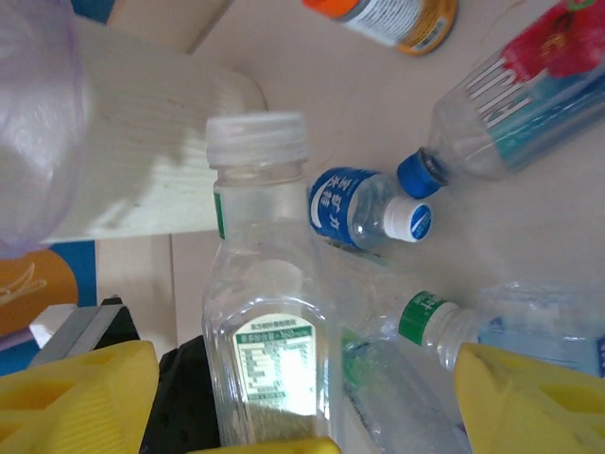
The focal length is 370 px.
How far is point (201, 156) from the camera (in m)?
0.398
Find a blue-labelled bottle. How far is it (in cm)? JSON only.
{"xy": [536, 94], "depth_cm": 18.3}
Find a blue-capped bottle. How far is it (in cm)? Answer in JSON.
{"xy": [360, 210], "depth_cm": 27.4}
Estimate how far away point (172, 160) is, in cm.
37.8
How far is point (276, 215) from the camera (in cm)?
14.6
